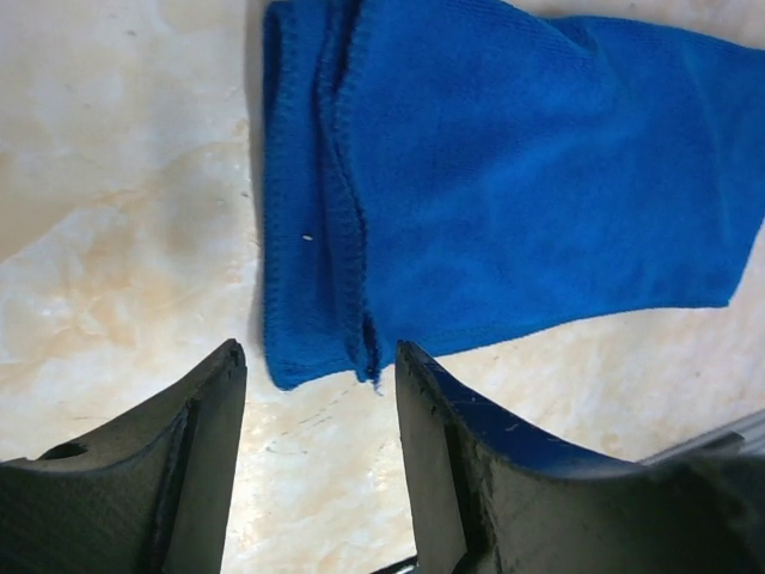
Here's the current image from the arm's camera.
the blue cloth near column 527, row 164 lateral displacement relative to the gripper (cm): right: 8.8
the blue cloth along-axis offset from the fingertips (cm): 9.9
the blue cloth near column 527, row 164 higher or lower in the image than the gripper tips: higher
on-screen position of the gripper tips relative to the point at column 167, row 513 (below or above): above
